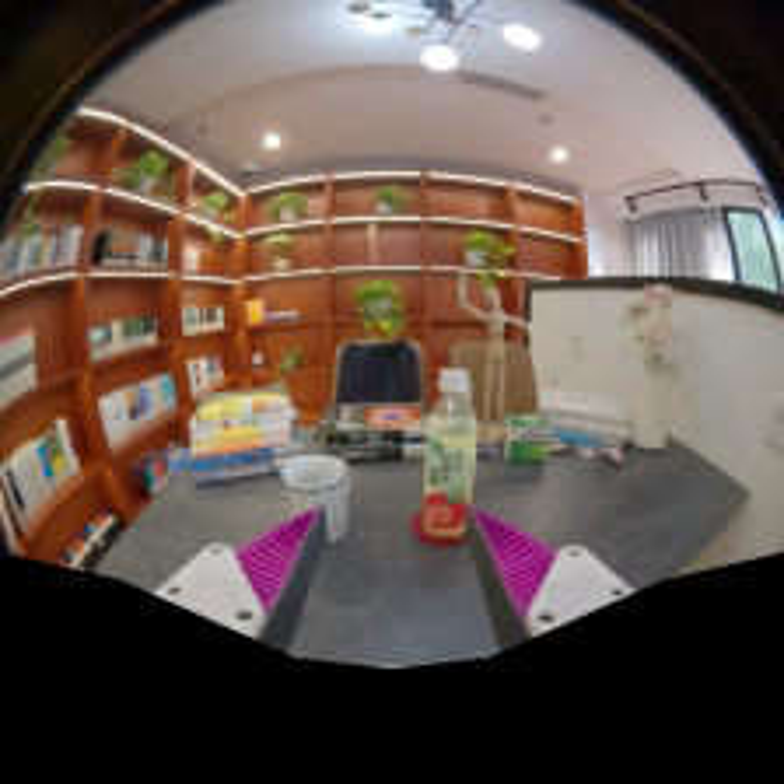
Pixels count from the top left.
true width of the plastic drink bottle - 4.9 cm
the green box depth value - 52.1 cm
